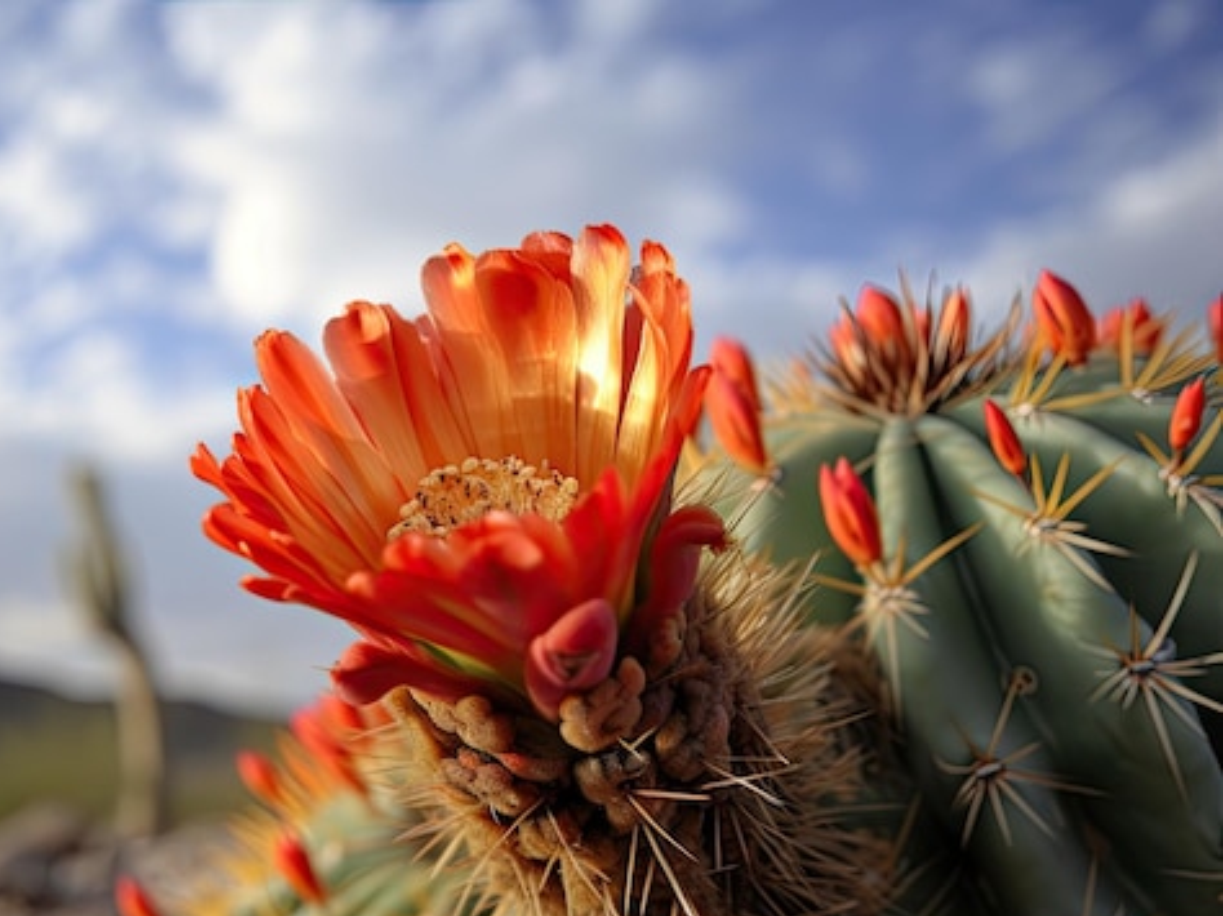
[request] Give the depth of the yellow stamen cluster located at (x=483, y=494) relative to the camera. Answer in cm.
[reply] 29.6 centimetres
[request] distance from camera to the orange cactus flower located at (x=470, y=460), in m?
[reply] 0.299 metres
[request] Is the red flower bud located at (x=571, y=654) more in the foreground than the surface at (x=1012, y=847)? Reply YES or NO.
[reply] YES
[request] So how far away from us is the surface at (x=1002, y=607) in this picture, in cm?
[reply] 37.8 centimetres
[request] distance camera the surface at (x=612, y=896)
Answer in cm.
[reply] 31.0 centimetres
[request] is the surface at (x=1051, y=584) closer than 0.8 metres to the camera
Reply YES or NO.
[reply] YES
